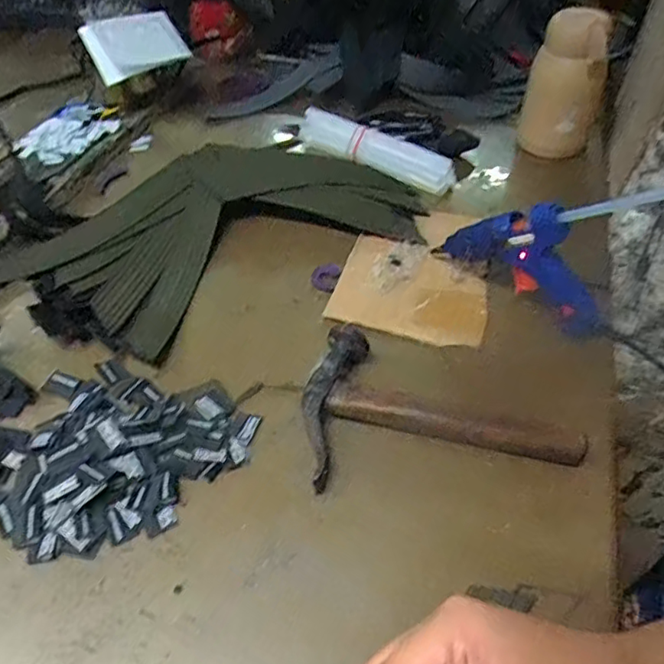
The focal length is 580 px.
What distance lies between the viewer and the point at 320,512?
370mm

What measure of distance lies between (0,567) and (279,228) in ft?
1.146

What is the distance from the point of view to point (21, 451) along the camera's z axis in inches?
15.38

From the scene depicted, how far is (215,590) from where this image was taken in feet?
1.101

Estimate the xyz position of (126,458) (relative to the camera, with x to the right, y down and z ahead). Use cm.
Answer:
(-13.4, 8.3, 38.0)

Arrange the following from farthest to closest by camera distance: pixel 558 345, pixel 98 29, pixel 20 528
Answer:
pixel 98 29, pixel 558 345, pixel 20 528

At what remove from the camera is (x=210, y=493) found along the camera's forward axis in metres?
0.375

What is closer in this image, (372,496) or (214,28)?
(372,496)

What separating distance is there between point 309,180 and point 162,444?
28.9 cm

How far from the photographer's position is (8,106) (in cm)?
73.5

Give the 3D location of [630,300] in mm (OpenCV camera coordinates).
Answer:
(296, -32, 577)

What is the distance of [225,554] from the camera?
34.9 cm

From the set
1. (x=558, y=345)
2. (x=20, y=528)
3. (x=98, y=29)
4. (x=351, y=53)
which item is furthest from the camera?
(x=351, y=53)

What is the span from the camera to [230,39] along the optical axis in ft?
2.673

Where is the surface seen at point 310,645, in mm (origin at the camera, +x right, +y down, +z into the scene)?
(-12, 172, 319)

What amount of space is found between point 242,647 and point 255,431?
0.449 ft

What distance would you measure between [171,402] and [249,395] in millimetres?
55

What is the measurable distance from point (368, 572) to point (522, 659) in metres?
0.142

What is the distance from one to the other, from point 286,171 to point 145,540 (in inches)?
13.64

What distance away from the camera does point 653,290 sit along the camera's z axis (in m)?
0.546

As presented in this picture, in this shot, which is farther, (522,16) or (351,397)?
(522,16)

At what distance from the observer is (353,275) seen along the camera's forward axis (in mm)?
506
